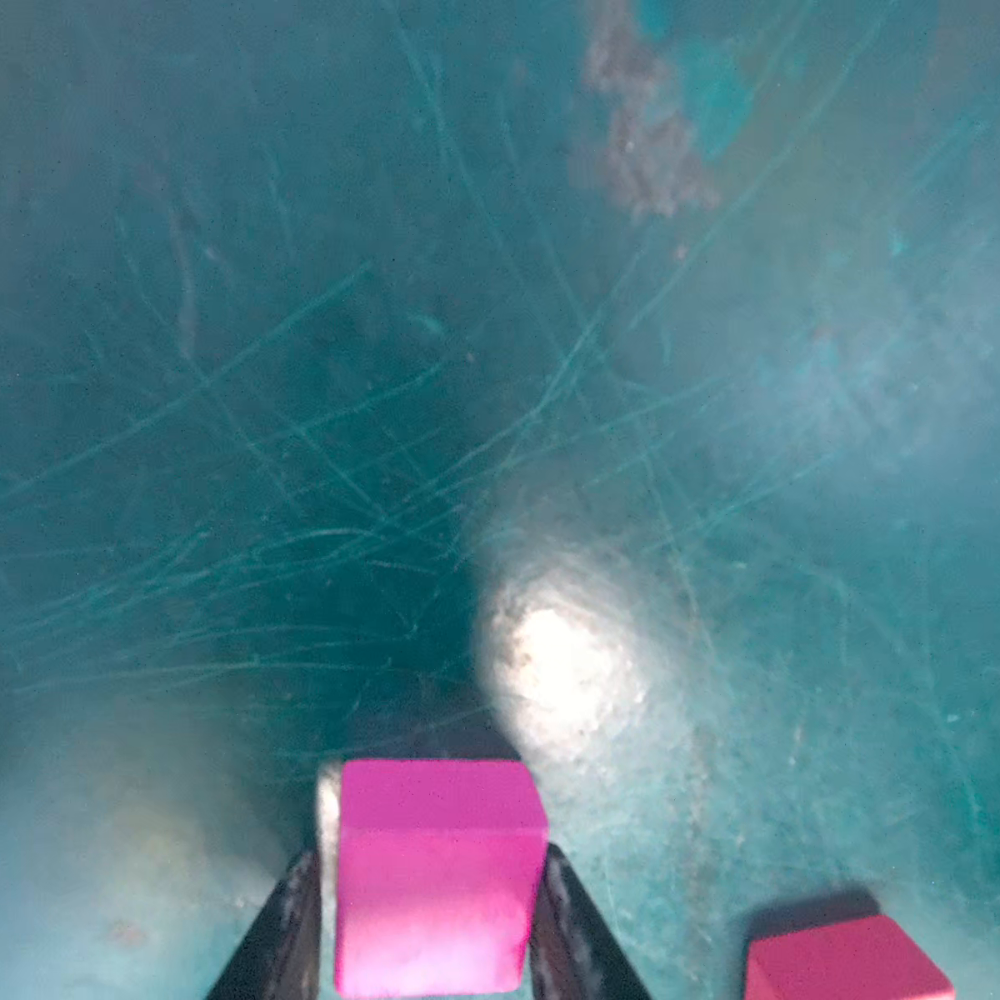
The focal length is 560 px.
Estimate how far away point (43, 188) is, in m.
0.061
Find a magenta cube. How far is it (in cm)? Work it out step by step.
Position in the image: (442, 824)
Opposite edges: (337, 878), (537, 882)
Size in the image = sqrt((537 - 337)**2 + (882 - 878)**2) = 200 px
Actual size ~ 3.0 cm
Distance = focal length * actual size / size in the image = 560 * 3.0 / 200 = 8.4 cm
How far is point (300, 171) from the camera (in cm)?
6.2
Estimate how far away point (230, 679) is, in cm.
8.1
